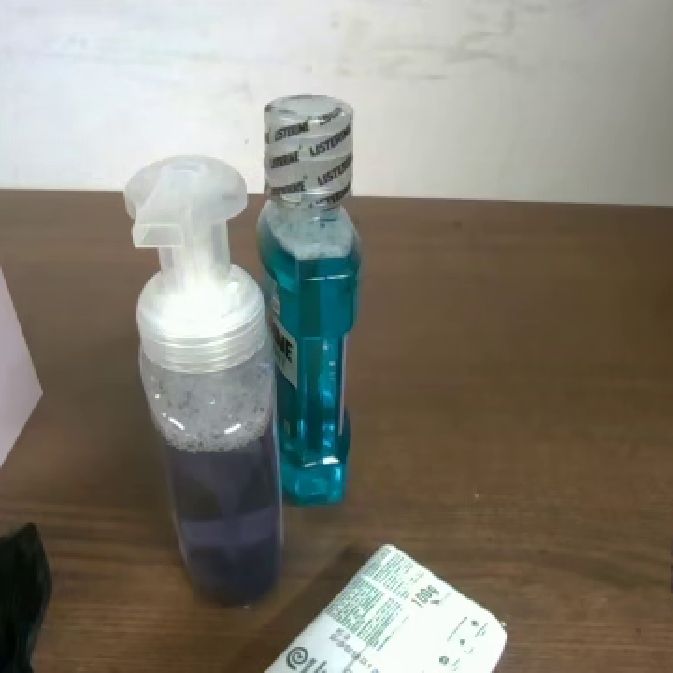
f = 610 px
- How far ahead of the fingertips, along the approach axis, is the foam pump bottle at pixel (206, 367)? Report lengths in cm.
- approx. 9.2 cm
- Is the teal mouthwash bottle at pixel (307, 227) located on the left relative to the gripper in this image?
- yes
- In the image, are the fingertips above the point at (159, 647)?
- yes
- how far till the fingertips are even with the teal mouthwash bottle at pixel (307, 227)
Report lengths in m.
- approx. 0.139 m
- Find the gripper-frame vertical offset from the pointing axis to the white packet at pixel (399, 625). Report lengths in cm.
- down: 10.5 cm
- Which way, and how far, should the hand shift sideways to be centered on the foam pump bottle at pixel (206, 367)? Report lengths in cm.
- left: 4.0 cm
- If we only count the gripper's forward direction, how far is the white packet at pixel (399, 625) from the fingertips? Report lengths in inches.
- approx. 3.0 in
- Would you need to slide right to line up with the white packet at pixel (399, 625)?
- yes
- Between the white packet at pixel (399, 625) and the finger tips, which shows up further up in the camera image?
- the finger tips
